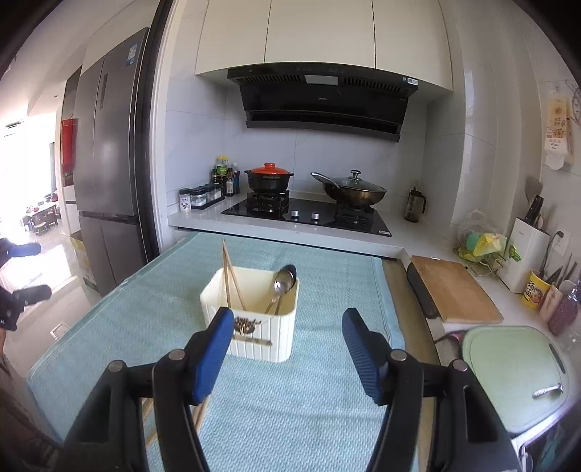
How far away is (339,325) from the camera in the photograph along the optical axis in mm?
484

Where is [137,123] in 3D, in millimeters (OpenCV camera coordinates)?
(-665, -569, 701)

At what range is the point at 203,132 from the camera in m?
1.066

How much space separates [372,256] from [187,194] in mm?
853

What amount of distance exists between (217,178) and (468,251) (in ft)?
4.405

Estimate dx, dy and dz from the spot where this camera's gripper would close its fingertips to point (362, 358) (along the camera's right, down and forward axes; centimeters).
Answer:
(3.0, 0.8, -4.8)

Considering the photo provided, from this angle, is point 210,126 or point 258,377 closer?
point 258,377

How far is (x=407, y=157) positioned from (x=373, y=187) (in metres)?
0.444

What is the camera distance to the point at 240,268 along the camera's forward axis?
1.463 ft

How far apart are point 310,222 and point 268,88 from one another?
0.758 meters

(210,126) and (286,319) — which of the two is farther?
(210,126)

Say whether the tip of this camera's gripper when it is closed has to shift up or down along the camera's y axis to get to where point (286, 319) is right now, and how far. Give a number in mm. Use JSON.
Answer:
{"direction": "down", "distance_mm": 68}

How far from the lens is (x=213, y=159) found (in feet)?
4.070

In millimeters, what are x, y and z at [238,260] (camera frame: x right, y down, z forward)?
(-159, 29, 727)

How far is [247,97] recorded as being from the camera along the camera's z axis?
0.993 meters

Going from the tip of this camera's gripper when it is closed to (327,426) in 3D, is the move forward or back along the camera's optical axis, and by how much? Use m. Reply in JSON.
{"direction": "forward", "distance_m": 0.136}

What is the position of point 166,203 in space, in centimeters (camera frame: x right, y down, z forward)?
(-56.1, -22.5, 91.6)

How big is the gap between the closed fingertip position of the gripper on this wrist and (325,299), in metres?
0.464

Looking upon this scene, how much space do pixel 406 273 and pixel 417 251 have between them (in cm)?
14.1

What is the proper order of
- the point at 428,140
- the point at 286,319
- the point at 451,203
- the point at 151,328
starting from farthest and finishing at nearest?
the point at 428,140
the point at 451,203
the point at 151,328
the point at 286,319

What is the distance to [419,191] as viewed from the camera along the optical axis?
1.124 m

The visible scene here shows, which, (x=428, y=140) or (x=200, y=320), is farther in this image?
(x=428, y=140)

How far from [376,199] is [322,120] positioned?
1.769 ft

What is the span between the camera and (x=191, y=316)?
476mm

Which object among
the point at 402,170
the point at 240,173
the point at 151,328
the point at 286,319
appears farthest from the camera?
the point at 240,173

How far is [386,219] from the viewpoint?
1.078 meters

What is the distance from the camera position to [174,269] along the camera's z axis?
0.643m
